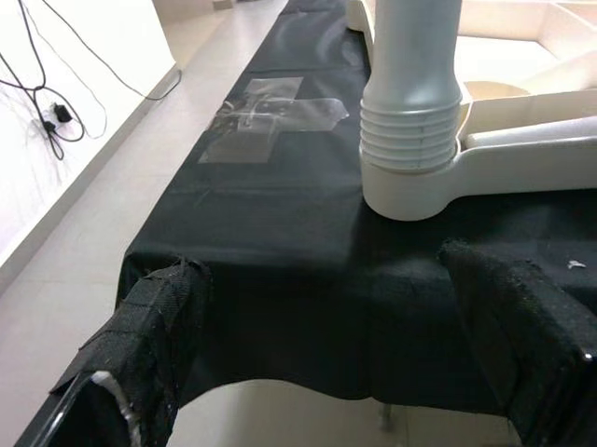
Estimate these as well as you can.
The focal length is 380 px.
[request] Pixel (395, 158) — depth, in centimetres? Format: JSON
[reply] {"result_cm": 19.9}
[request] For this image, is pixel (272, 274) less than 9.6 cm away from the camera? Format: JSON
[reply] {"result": false}
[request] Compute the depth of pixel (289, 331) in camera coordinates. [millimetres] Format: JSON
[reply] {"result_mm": 240}
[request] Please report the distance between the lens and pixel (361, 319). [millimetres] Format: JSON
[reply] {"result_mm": 216}
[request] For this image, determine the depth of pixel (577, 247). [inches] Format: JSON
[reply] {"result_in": 7.7}
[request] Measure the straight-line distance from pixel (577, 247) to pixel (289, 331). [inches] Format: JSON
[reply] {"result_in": 6.6}
